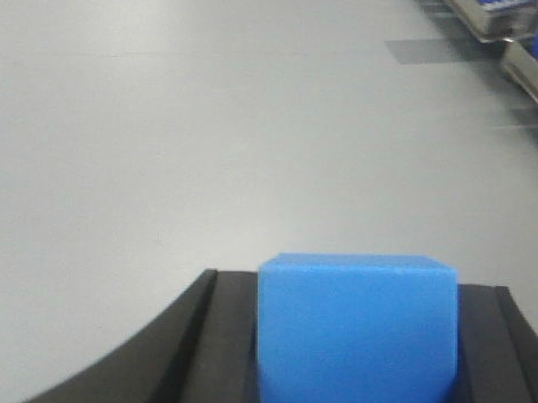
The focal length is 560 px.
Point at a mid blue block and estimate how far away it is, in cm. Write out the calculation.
Location: (358, 330)
Endpoints: (259, 362), (455, 362)
Apparent size = 455 - 259 = 196 px
Physical size ≈ 3.4 cm
Depth = focal length * physical size / apparent size = 560 * 3.4 / 196 = 9.7 cm
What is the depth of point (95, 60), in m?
1.51
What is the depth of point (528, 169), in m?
1.78
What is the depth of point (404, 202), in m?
1.62
